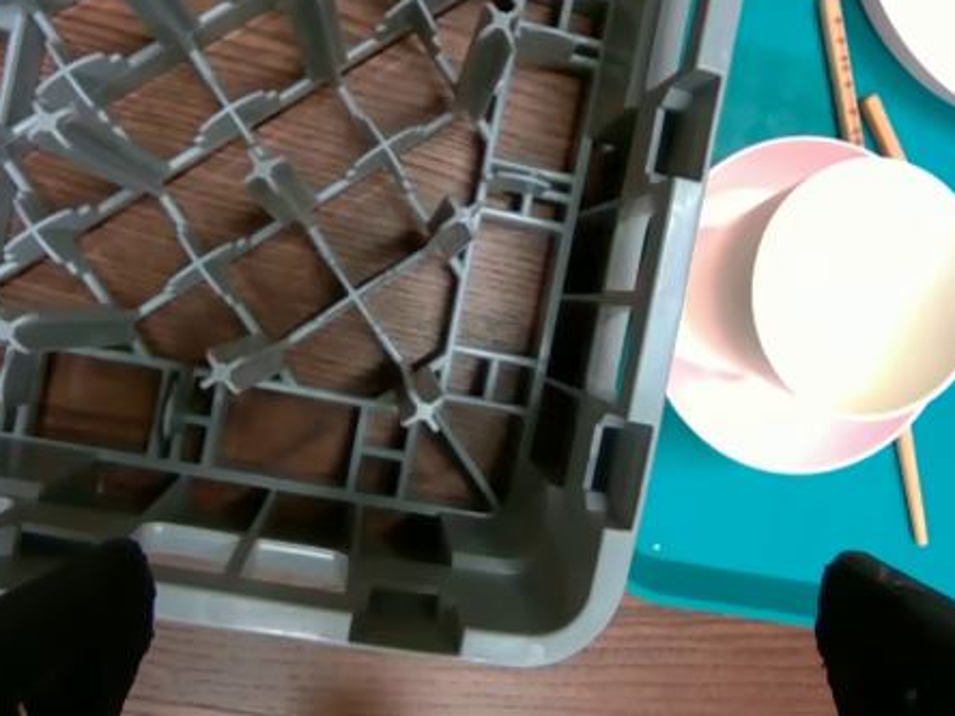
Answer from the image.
<question>If the gripper shifted slightly left, as seen from its camera, would its distance to the cup at (867, 291) become smaller or larger?</question>
<answer>Larger.</answer>
<question>Should someone push the cup at (867, 291) leftward, as the camera sees it, to bring it within the gripper's reach?</question>
<answer>Yes.</answer>
